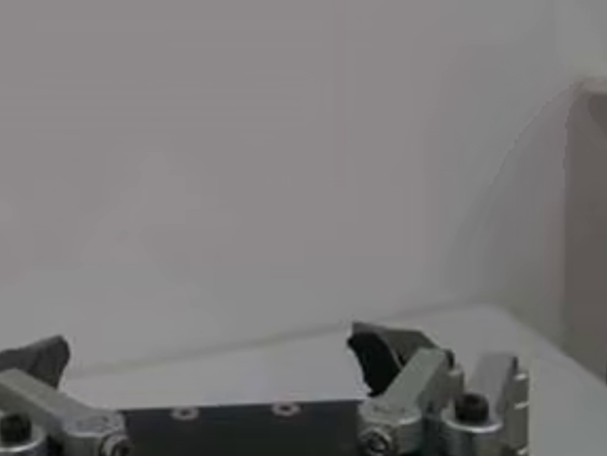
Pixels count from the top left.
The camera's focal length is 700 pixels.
> How far away from the viewer does the spot at [55, 36] sit? Roughly is fine.
60 cm.
> Camera distance of the spot at [209, 68]? Roughly is fine.
65 cm.
> Find the distance between the spot at [471, 165] and the spot at [17, 3]. Roughly is fine.
47 cm.
> How far is the spot at [348, 26] away from the spot at [55, 36]? Roughly is fine.
28 cm.
> Work out whether the spot at [557, 376] or the spot at [471, 165] is the more distant one.
The spot at [471, 165].
> How far does the spot at [184, 288] lie from the point of view of this shot? Roughly is fine.
70 cm.
